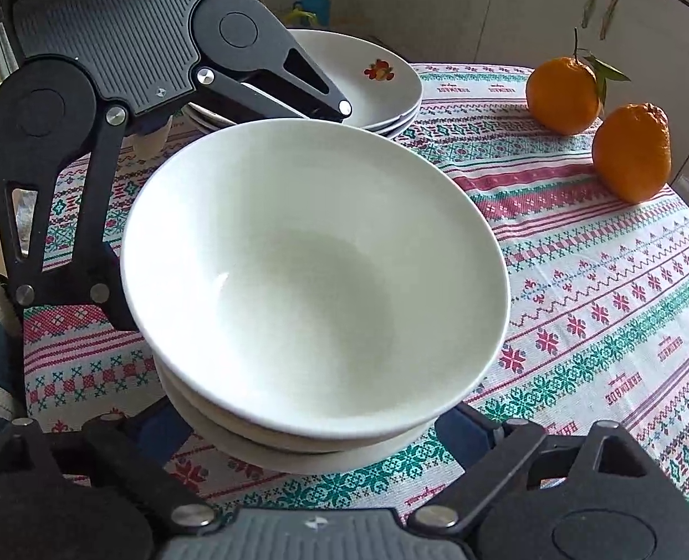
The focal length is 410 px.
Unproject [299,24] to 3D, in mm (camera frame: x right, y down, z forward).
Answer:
(-133, -844, 1168)

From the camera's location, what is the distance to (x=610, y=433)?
0.250 ft

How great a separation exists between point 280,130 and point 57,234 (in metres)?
0.189

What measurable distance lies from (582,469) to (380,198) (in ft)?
0.351

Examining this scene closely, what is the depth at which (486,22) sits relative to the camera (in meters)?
1.080

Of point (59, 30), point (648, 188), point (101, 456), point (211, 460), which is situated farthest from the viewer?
point (648, 188)

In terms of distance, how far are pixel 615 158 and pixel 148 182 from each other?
1.196 feet

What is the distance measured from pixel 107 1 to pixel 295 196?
10.6 cm

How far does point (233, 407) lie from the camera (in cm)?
7.6

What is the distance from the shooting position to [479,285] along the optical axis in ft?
0.389

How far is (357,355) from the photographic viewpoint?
0.433 feet

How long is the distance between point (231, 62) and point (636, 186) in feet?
1.111

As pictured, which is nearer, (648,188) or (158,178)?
(158,178)

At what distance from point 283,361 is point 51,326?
14.9 cm

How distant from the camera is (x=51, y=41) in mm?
99

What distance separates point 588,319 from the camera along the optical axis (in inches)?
9.13

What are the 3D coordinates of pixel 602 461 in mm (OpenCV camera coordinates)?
(59, 40, 73)

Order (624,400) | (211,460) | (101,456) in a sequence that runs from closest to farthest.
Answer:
(101,456)
(211,460)
(624,400)

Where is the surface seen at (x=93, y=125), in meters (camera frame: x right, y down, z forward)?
(-0.087, -0.056, 0.118)

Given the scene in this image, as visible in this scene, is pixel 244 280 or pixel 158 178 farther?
pixel 244 280

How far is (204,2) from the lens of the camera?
13.5cm

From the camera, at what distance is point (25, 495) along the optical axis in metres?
0.046

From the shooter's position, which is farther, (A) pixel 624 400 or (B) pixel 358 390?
(A) pixel 624 400
